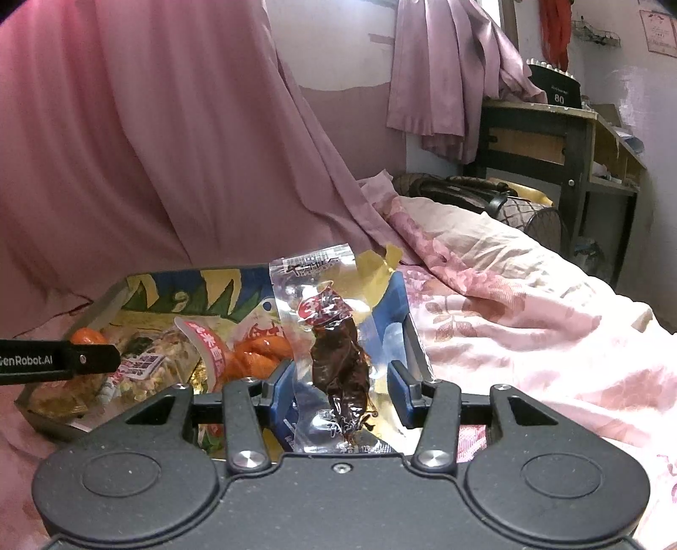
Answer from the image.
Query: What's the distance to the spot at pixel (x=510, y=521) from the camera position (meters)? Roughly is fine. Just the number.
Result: 0.04
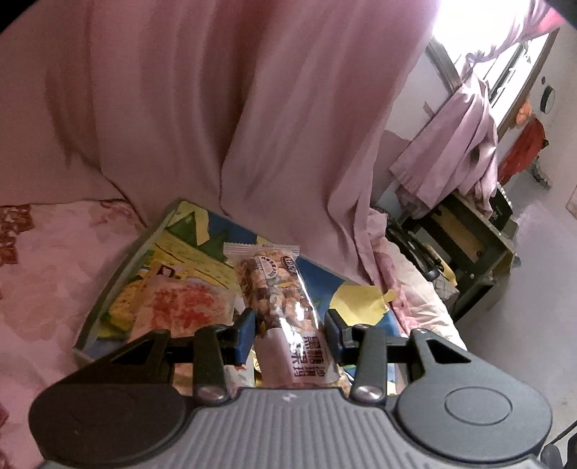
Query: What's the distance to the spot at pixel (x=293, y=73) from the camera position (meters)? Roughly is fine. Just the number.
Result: 0.35
